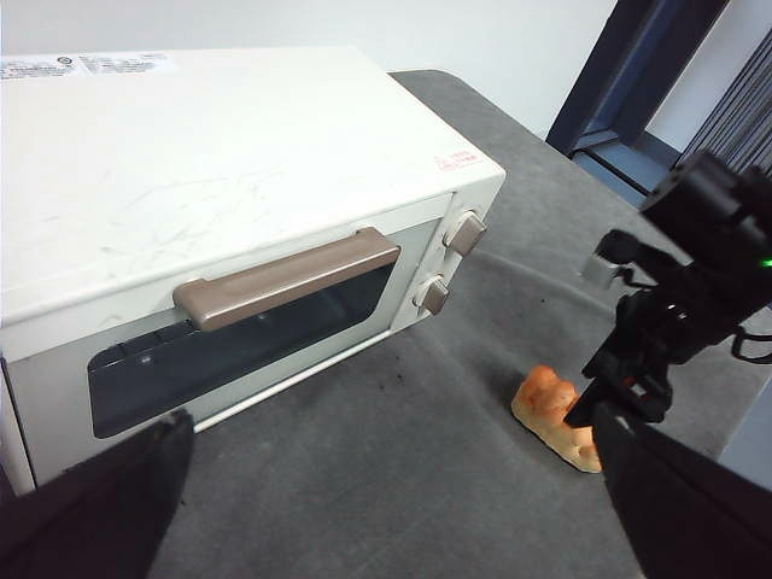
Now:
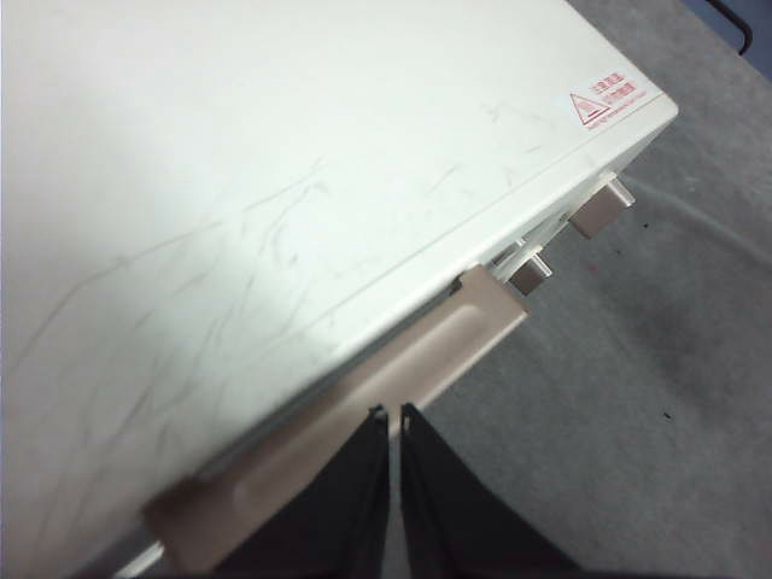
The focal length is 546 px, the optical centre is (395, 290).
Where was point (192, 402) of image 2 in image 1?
[205, 239]
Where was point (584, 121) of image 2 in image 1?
[441, 168]
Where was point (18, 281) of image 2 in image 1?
[125, 184]
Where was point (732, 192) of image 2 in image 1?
[615, 284]
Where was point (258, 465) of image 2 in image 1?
[235, 281]
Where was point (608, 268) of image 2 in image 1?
[512, 324]
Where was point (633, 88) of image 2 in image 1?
[475, 158]
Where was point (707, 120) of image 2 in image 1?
[594, 237]
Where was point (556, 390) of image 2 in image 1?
[467, 399]
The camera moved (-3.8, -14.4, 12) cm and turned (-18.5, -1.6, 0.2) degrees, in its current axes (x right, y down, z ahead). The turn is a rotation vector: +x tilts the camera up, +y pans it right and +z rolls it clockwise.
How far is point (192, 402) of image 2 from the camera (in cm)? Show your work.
In image 1: (205, 239)
Lens distortion: small
With the camera's turn undone = (205, 239) rotated by (18.5, 1.6, -0.2) degrees = (206, 51)
Disparity in y = 51 - 402 = -351 px
Pixels from centre = 51 - 290 = -239 px
Depth = (focal length × move down - pixels from centre × move ahead) / disparity = (546 × (-14.4) - (-239) × 12) / (-351) = (-7862.4 - (-2868)) / (-351) = -4994.4 / (-351) = 14.2 cm
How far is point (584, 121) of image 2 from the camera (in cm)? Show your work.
In image 1: (441, 168)
Lens distortion: small
With the camera's turn undone = (441, 168) rotated by (18.5, 1.6, -0.2) degrees = (463, -40)
Disparity in y = -40 - 121 = -161 px
Pixels from centre = -40 - 290 = -330 px
Depth = (focal length × move down - pixels from centre × move ahead) / disparity = (546 × (-14.4) - (-330) × 12) / (-161) = (-7862.4 - (-3960)) / (-161) = -3902.4 / (-161) = 24.2 cm
